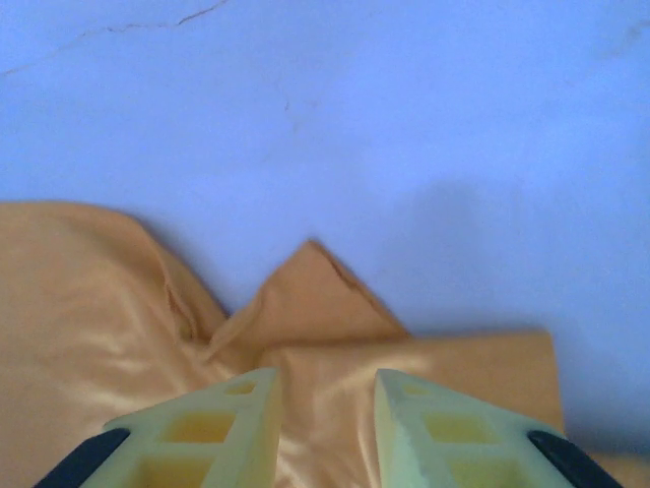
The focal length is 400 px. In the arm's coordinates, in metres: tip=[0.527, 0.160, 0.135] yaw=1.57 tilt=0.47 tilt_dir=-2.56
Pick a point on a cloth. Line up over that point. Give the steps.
Cloth: at (112, 329)
Spot straight below the gripper: (386, 293)
Gap right in the image ≈ -0.174 m
Gap up in the image ≈ -0.035 m
Image right, in the arm's axes = (cos(yaw), sin(yaw)) = (cos(1.57), sin(1.57)) = (0.001, 1.000)
Image up, in the arm's axes = (-sin(yaw), cos(yaw)) = (-1.000, 0.001)
Move = gap right × image right + gap up × image up = -0.174 × (0.001, 1.000) + (-0.035) × (-1.000, 0.001) = (0.035, -0.174) m
Target = tip + move = (0.527, 0.160) + (0.035, -0.174) = (0.562, -0.014) m
Length of the move = √(0.035² + (-0.174)²) = 0.177 m
Lined up before the move (within 0.02 m)? 0.177 ≥ 0.02, so no
